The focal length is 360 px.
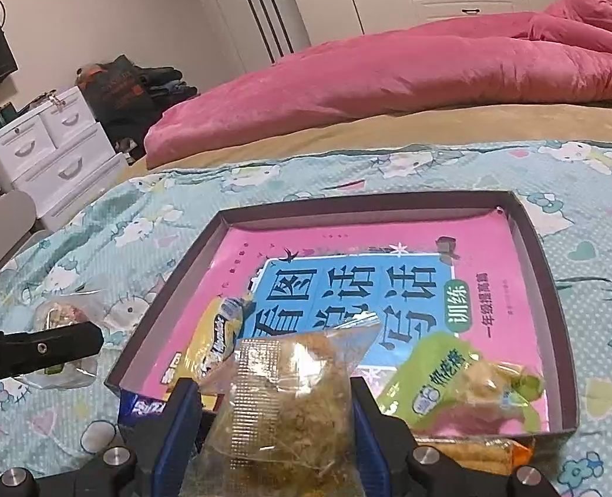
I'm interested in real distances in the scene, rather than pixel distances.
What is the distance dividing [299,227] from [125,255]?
0.23m

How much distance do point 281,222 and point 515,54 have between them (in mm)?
583

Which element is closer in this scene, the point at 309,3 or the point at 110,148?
the point at 110,148

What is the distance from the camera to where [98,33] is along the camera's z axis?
1701mm

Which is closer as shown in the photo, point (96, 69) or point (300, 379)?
point (300, 379)

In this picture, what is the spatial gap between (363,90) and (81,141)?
4.397 feet

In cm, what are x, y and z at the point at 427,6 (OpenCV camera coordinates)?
(86.4, -169.1, 197.9)

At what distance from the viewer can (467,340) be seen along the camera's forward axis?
8.46 inches

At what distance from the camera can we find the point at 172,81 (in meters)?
2.01

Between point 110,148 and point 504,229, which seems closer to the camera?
point 504,229

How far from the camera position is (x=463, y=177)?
37.6 cm

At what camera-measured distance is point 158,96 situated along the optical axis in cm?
191.3

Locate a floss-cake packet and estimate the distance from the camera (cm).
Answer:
[289,422], 8.6 cm

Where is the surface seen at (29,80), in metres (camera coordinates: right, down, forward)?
(-1.357, -0.924, 1.284)

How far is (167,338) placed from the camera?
11.17 inches

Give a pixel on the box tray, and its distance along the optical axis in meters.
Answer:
[534, 268], 0.231 meters

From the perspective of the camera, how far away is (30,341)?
4.84 inches

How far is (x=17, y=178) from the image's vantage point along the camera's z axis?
1.04 metres

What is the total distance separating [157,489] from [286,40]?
349.2 cm
